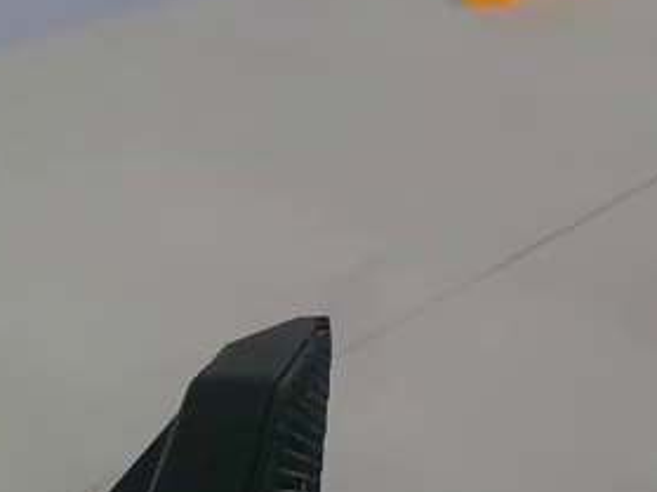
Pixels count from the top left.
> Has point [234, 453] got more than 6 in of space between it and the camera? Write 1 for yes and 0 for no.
0
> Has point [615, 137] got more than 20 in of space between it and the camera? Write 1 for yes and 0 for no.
0
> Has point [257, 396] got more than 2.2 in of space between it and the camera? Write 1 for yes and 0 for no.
1
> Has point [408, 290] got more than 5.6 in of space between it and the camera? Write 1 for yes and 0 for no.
1
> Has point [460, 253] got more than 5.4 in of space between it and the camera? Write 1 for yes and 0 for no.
1
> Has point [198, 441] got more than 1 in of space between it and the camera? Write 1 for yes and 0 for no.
1
